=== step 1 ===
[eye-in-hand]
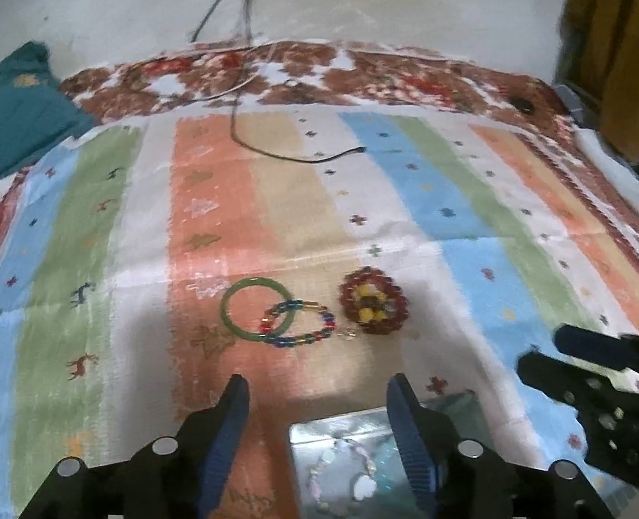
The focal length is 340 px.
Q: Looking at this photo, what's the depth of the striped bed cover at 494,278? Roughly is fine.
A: 0.39 meters
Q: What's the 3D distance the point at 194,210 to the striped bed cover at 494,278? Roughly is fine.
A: 0.39 meters
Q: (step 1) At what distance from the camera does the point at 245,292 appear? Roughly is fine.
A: 0.34 meters
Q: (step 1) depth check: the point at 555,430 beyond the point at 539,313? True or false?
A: false
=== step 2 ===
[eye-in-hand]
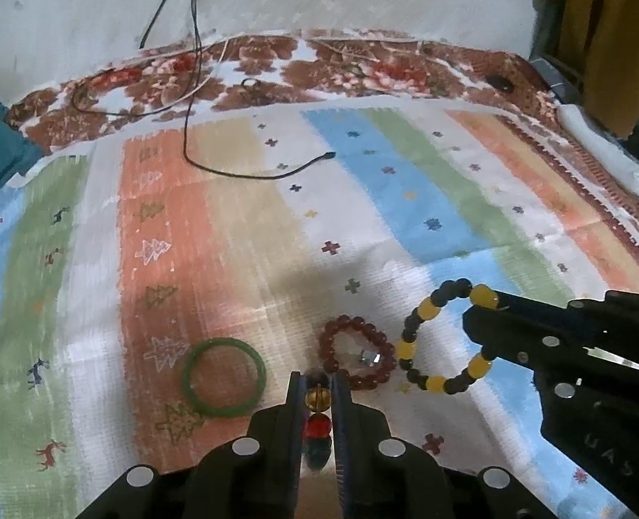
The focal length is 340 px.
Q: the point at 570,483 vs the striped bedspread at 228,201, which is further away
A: the striped bedspread at 228,201
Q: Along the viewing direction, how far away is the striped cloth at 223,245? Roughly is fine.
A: 0.36 meters
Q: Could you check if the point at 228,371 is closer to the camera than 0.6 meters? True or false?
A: true
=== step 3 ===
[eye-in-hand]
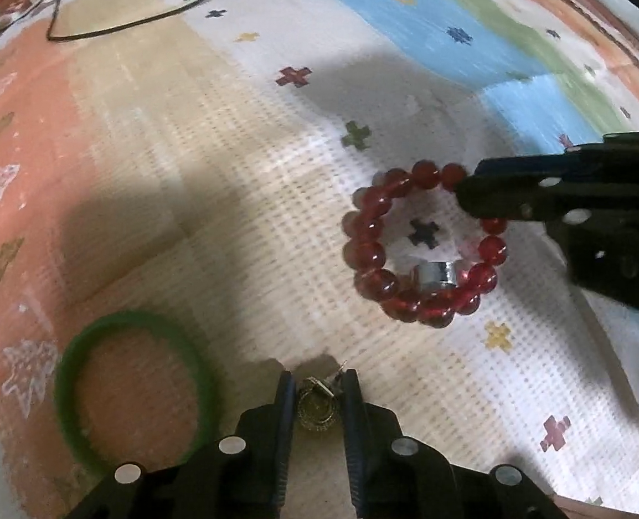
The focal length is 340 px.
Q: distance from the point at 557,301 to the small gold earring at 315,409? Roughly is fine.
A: 0.12 meters
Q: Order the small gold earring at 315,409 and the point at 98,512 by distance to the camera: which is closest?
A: the point at 98,512
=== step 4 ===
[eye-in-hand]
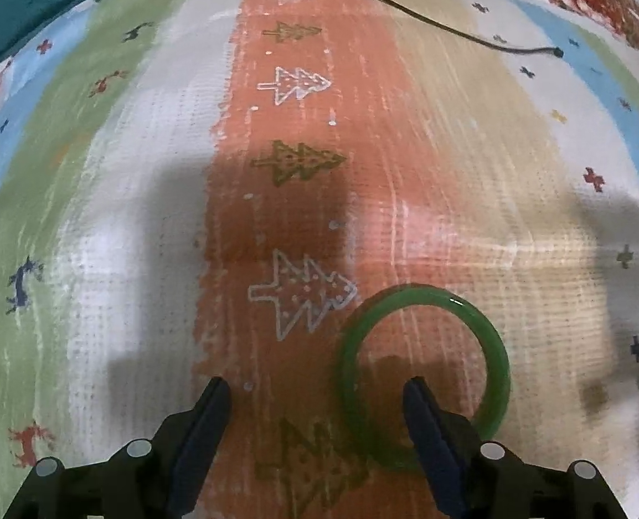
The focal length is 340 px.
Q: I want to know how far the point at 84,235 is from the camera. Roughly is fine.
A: 0.14 meters
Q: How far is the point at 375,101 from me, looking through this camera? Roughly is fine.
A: 0.18 meters
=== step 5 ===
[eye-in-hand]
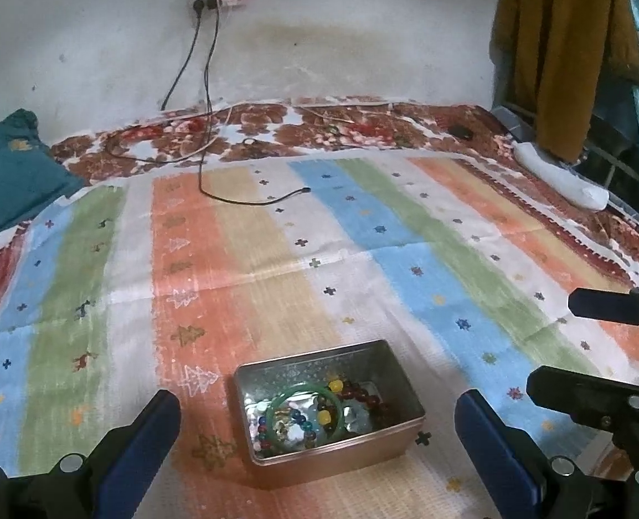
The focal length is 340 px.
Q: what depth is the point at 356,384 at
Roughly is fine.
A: 0.33 meters
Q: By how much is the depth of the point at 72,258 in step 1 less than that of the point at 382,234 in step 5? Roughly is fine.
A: 0.24 meters
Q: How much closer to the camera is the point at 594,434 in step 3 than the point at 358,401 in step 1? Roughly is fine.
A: 0.16 meters
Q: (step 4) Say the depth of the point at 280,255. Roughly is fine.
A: 0.14 meters
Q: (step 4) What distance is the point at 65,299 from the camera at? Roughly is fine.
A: 0.12 meters
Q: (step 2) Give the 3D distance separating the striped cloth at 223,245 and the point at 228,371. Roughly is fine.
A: 0.15 meters
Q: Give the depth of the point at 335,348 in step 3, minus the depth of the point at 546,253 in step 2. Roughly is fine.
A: -0.30 meters
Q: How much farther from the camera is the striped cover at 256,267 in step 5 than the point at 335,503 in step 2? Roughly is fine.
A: 0.27 meters
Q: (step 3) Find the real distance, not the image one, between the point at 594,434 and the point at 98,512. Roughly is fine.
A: 0.20 meters
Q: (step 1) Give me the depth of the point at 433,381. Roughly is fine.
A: 0.29 meters
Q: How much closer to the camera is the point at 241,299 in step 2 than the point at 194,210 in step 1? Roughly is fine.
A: 0.09 meters
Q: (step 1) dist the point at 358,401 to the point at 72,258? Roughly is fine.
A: 0.36 meters
